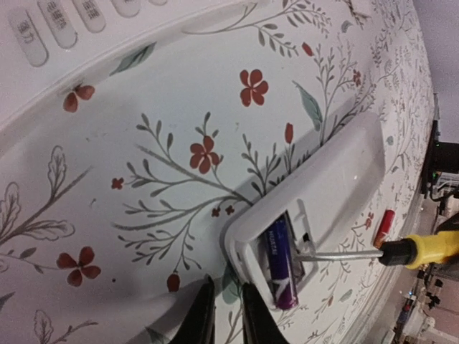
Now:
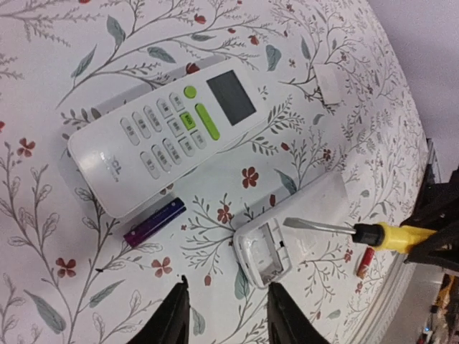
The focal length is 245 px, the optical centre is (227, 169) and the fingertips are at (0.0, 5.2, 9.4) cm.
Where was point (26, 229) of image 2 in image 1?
out of view
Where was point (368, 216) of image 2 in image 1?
[391, 170]
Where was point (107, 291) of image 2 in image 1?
out of view
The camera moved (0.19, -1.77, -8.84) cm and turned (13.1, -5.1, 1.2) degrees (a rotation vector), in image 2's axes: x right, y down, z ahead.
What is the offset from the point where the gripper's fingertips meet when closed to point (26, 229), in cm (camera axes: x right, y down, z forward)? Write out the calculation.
In image 1: out of view, so can't triangulate
Depth ≈ 10.7 cm
Right of the camera ≈ -11.8 cm
Down from the camera ≈ 3.6 cm
Offset = (right, down, depth) - fingertips = (-11.8, 3.6, 10.7) - (0.0, 5.2, 9.4) = (-11.8, -1.6, 1.3) cm
Between the fingers? no
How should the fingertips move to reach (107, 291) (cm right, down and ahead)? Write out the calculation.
In image 1: out of view, so can't triangulate
Depth ≈ 12.8 cm
Right of the camera ≈ -7.5 cm
Down from the camera ≈ 7.7 cm
Offset = (right, down, depth) - fingertips = (-7.5, 7.7, 12.8) - (0.0, 5.2, 9.4) = (-7.5, 2.5, 3.4) cm
Between the fingers? no
